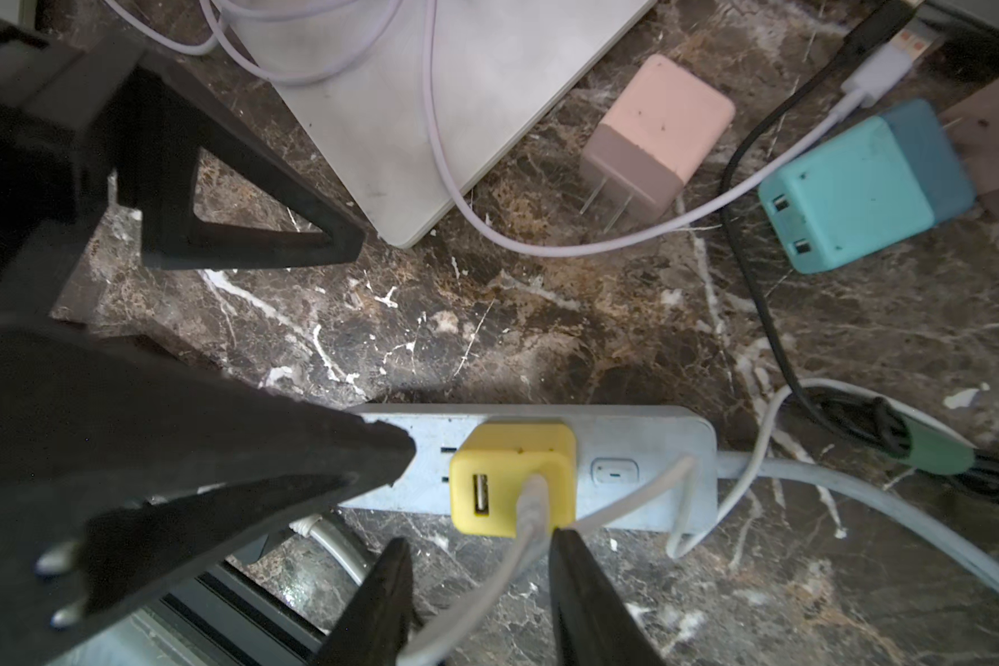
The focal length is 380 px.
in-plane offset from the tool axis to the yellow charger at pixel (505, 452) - 6 millimeters right; 3 millimeters up
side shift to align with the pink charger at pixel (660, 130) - 67 millimeters right
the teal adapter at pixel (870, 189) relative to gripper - 134 millimeters right; 72 millimeters up; 78 millimeters forward
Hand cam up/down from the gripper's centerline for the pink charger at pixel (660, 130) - up
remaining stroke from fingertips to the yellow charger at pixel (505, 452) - 30 millimeters
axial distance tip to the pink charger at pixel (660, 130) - 103 millimeters
